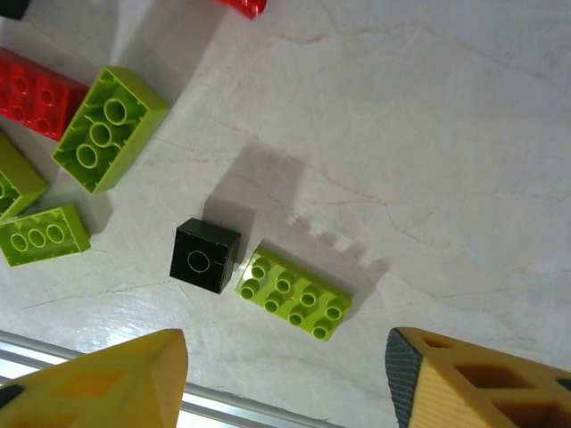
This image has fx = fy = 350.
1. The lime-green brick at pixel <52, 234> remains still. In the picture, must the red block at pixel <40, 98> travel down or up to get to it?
down
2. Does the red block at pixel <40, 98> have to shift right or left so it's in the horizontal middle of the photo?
right
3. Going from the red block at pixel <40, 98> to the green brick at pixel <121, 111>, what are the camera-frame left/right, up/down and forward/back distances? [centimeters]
right 4.3; down 0.7; forward 0.2
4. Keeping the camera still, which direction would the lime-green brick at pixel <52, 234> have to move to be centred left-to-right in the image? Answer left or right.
right
